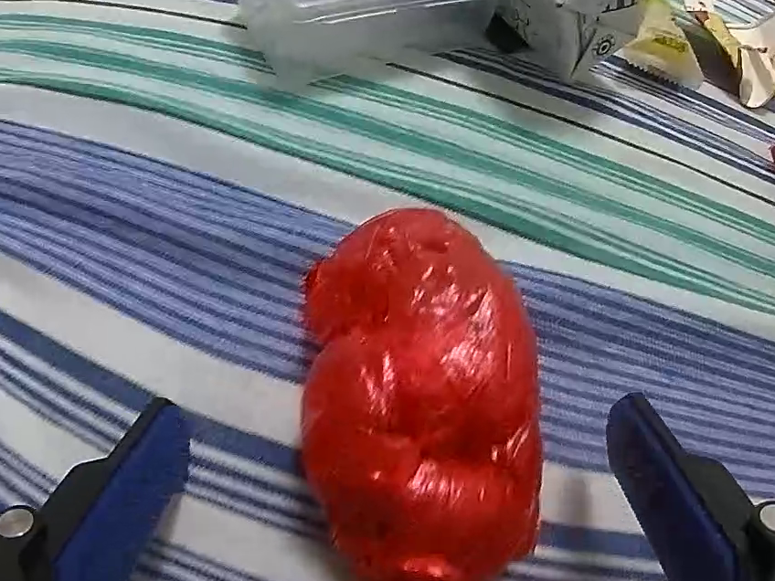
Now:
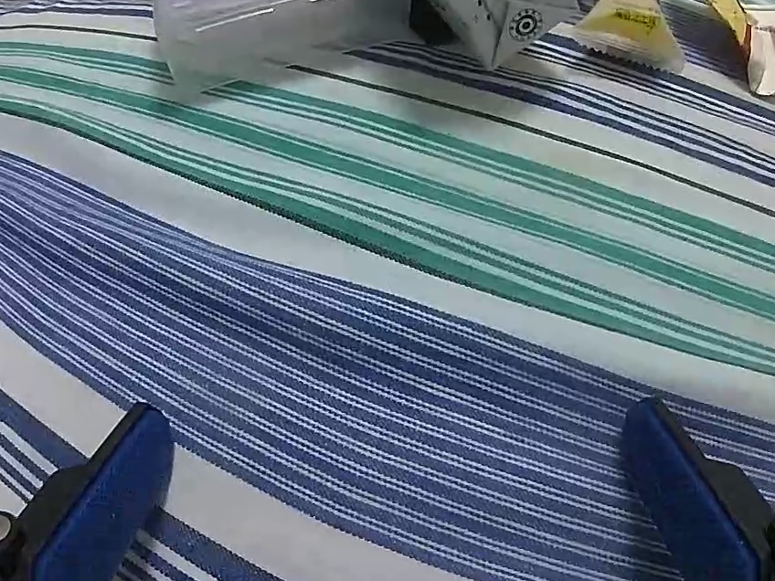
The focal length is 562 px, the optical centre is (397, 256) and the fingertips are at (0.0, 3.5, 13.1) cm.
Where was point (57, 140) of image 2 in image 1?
[150, 125]
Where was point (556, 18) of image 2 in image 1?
[620, 42]
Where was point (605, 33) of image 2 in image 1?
[647, 54]
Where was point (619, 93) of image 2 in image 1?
[659, 105]
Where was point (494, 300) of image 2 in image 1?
[625, 274]
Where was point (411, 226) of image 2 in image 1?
[550, 216]
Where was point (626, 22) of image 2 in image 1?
[663, 46]
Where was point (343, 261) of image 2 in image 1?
[505, 246]
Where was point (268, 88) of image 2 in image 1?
[375, 83]
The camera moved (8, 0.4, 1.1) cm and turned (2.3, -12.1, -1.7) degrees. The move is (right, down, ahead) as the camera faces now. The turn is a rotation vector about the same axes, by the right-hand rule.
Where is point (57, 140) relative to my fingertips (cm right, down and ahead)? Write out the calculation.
In image 1: (150, 125)
Lens distortion: too large to triangulate
Estimated depth ≈ 17.1 cm
Right of the camera ≈ -12.2 cm
Down from the camera ≈ -4.2 cm
Offset = (right, down, depth) - fingertips = (-12.2, -4.2, 17.1) - (0.0, 3.5, 13.1) = (-12.2, -7.7, 4.0) cm
Is that point where the fingertips would close? no
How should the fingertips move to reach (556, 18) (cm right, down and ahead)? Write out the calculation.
In image 1: (620, 42)
Lens distortion: too large to triangulate
Estimated depth ≈ 16.9 cm
Right of the camera ≈ 5.2 cm
Down from the camera ≈ -7.9 cm
Offset = (right, down, depth) - fingertips = (5.2, -7.9, 16.9) - (0.0, 3.5, 13.1) = (5.2, -11.4, 3.8) cm
Is that point where the fingertips would close? no
